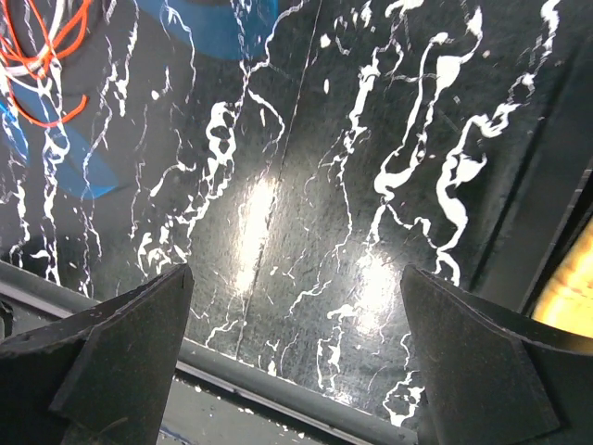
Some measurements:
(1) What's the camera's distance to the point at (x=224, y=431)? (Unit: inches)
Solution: around 12.8 in
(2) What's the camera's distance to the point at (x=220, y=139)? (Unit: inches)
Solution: around 10.7 in
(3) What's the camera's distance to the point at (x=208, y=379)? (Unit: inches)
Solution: around 12.9 in
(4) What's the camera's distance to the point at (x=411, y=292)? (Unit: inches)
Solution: around 5.4 in
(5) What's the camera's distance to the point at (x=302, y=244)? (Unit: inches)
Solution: around 10.7 in
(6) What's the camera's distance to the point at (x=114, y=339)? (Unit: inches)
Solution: around 3.4 in
